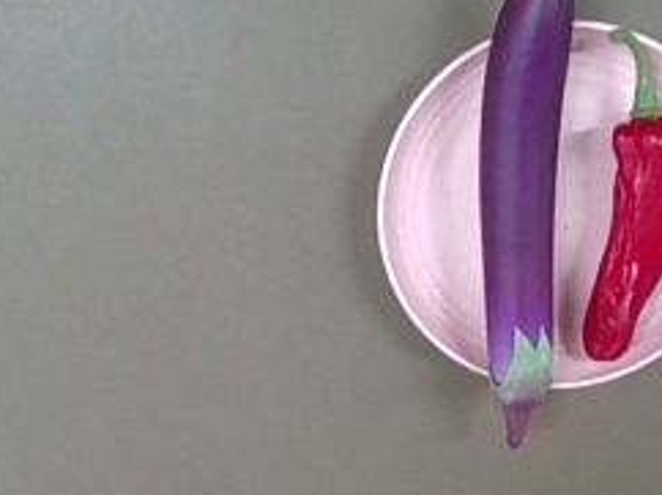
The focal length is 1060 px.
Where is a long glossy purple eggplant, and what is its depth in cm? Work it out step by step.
Location: (532, 39)
Edges: (481, 199), (552, 203)
Size in pixels = √((552 − 481)² + (203 − 199)²) = 71 px
True size ≈ 3.6 cm
Depth = focal length × true size / size in pixels = 1060 × 3.6 / 71 = 53.7 cm
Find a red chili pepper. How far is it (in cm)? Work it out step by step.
Location: (646, 146)
Edges: (622, 354), (652, 71)
Size in pixels = √((652 − 622)² + (354 − 71)²) = 285 px
True size ≈ 15.0 cm
Depth = focal length × true size / size in pixels = 1060 × 15.0 / 285 = 55.8 cm
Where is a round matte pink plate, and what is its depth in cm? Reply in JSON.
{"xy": [428, 201], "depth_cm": 58.4}
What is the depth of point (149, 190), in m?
0.60
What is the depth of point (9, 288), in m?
0.61
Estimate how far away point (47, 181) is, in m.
0.59
